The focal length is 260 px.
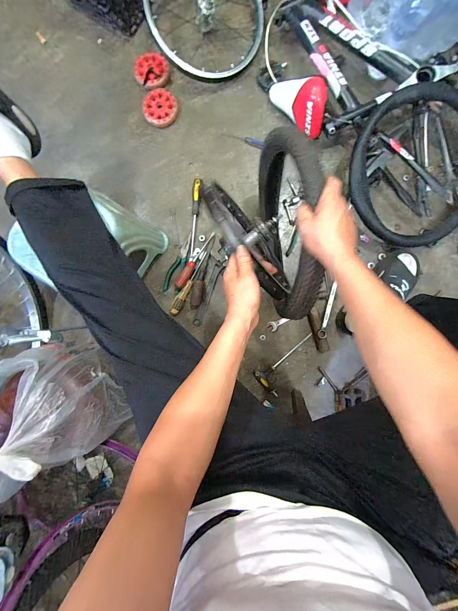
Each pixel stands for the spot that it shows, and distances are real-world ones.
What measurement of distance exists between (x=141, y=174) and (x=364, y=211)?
0.636 metres

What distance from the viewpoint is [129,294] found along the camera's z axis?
53.9cm

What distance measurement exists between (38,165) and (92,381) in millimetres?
675

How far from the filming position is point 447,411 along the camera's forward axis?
23.8 cm

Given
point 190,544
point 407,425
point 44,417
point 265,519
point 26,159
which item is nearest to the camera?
point 407,425

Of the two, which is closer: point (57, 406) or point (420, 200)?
point (57, 406)

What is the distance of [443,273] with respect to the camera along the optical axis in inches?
29.39

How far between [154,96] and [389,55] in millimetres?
624

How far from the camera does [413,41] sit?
2.182 ft

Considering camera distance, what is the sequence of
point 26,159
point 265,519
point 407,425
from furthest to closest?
point 26,159 → point 265,519 → point 407,425

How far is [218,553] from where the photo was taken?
289 millimetres

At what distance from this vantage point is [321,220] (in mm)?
388

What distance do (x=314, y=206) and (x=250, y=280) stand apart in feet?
0.500

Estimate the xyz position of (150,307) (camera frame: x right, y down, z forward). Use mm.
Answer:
(-160, 3, 536)

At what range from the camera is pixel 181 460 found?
1.051 feet

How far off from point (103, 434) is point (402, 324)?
0.590m

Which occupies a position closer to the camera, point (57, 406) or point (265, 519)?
point (265, 519)

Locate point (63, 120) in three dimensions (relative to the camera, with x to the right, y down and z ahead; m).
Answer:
(-0.492, -0.550, 0.777)

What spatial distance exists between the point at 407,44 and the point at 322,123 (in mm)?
278

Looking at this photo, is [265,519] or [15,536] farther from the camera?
[15,536]

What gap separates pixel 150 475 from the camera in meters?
0.295

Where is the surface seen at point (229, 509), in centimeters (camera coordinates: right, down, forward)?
(0.0, 25.5, 32.7)

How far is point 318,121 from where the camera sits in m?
0.676
